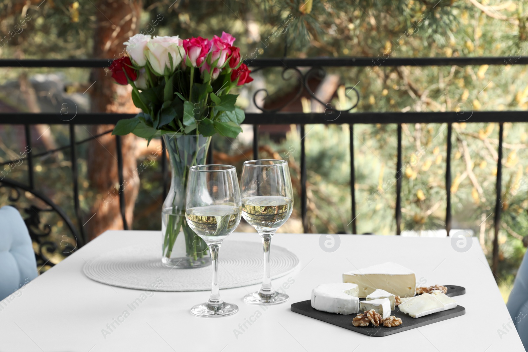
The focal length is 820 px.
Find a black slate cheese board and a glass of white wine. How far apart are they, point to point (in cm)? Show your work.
Black slate cheese board: pixel (381, 329), depth ≈ 111.8 cm
Glass of white wine: pixel (213, 222), depth ≈ 116.4 cm
Offset in the image plane ≈ 27.2 cm
Depth offset = 116.4 - 111.8 = 4.6 cm
Straight-line distance = √(offset in the image plane² + depth offset²) = √(27.2² + 4.6²) = 27.6 cm
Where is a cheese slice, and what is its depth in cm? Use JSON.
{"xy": [383, 279], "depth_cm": 122.2}
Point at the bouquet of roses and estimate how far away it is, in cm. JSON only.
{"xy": [181, 85], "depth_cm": 137.0}
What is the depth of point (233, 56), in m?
1.357
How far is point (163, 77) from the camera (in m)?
1.379
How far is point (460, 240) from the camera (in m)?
1.522
